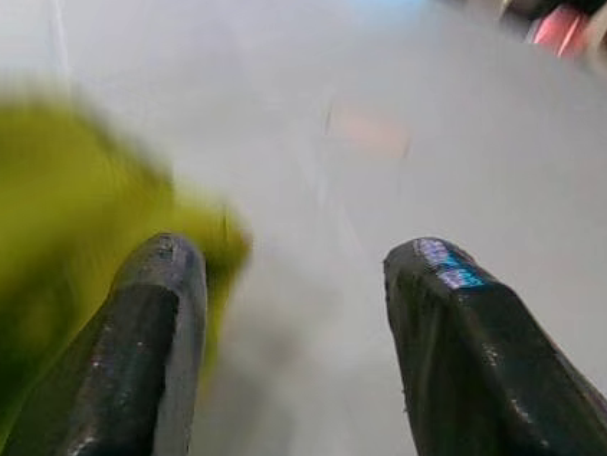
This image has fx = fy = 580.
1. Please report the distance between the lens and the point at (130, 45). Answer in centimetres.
approximately 30.3 cm
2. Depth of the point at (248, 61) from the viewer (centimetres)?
approximately 34.3 cm
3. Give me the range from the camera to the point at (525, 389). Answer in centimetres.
approximately 6.4 cm
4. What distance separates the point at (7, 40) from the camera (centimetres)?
approximately 26.4 cm
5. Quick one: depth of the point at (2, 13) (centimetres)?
approximately 28.0 cm
